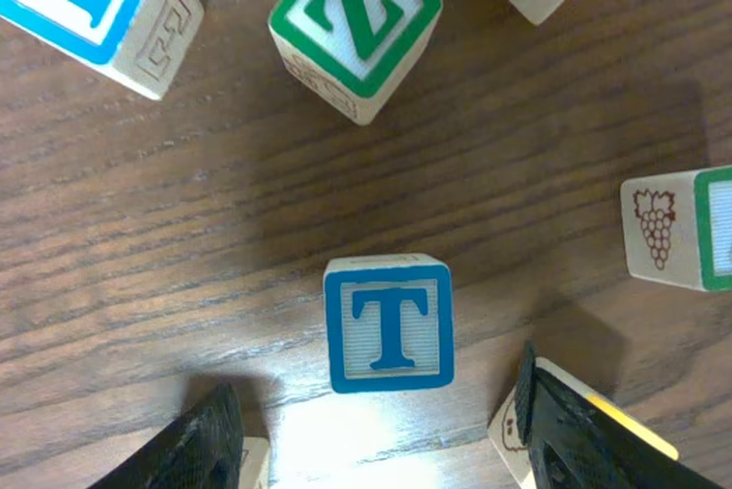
the cube near (718,222) distance to camera: 4.3 inches
lateral gap from the gripper to the block near (389,292): Right by 0.2 inches
TCP correction for the cube near (718,222): Right by 3.3 inches, then up by 1.3 inches
forward gap from the fingertips along the tool axis to the block near (389,292): 0.8 inches
gripper-frame vertical shift to the block near (389,292): Up by 0.7 inches
